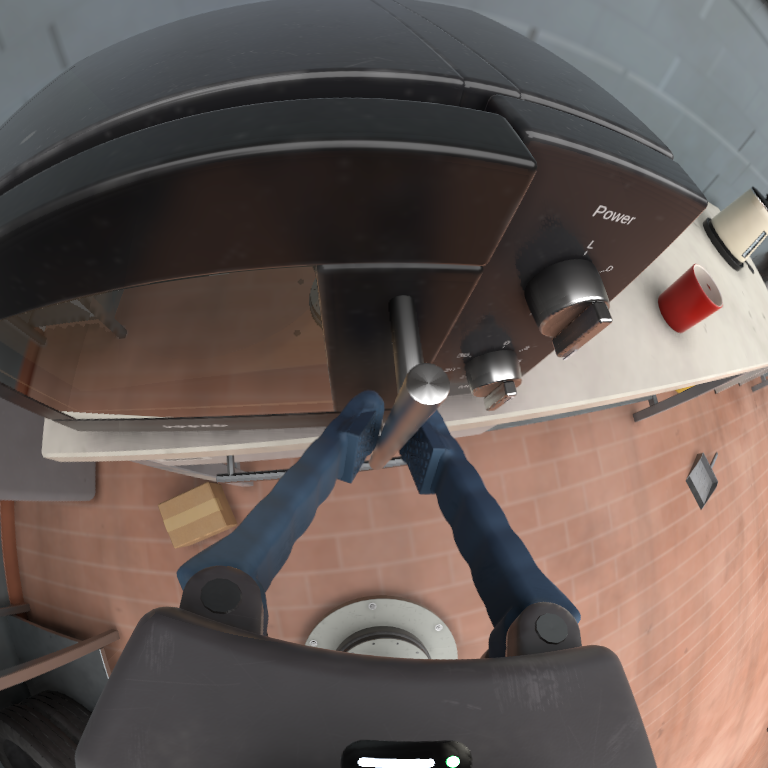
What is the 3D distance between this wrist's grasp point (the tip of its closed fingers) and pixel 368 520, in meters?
1.02

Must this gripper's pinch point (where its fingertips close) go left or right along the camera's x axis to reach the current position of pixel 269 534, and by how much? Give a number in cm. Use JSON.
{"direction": "left", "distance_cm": 3.5}

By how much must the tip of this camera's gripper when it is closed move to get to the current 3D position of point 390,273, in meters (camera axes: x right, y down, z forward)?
(-0.002, -0.055, -0.074)

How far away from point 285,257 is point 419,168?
0.04 m

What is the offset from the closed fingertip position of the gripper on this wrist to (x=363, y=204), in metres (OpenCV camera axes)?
(-0.009, -0.064, -0.101)

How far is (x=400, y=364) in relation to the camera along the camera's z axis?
106mm

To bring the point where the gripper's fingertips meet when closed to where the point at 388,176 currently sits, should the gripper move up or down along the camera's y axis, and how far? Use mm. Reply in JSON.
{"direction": "up", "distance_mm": 67}

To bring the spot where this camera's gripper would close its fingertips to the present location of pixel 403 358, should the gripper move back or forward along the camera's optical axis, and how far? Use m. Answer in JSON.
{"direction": "back", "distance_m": 0.070}

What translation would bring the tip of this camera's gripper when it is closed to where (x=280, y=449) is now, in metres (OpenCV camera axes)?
(-0.106, 0.044, 0.144)

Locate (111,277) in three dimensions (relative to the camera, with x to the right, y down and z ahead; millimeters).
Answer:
(-87, -34, 80)

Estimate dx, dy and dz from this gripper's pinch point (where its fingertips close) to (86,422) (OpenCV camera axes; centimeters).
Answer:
(-27.9, 1.5, 5.1)

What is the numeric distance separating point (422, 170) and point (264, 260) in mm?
51

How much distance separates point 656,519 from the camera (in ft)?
3.83

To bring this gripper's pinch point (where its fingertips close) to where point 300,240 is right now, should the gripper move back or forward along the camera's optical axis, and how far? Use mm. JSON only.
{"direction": "back", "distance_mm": 92}

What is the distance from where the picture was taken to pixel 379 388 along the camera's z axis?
0.673 feet

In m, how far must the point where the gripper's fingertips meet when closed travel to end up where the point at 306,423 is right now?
0.12

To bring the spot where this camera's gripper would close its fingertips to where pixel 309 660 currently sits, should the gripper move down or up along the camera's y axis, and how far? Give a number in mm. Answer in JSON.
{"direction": "down", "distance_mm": 25}

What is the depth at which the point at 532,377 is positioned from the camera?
0.35 metres

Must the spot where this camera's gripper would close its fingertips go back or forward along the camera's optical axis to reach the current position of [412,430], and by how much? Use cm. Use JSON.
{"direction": "back", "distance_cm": 6.3}

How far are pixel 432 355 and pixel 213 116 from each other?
0.14m
